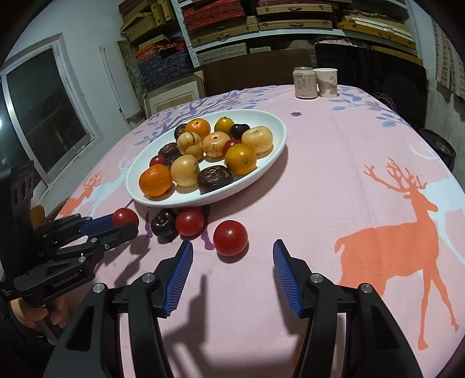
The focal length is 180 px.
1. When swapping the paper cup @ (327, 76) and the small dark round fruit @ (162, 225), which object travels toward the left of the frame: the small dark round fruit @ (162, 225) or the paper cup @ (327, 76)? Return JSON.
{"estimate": "the paper cup"}
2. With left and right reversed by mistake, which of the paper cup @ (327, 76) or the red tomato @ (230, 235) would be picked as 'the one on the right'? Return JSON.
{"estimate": "the red tomato"}
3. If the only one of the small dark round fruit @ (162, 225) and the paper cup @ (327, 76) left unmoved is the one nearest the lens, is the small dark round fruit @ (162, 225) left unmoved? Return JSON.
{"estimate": "yes"}
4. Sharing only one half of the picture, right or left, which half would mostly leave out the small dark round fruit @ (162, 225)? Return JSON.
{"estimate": "right"}
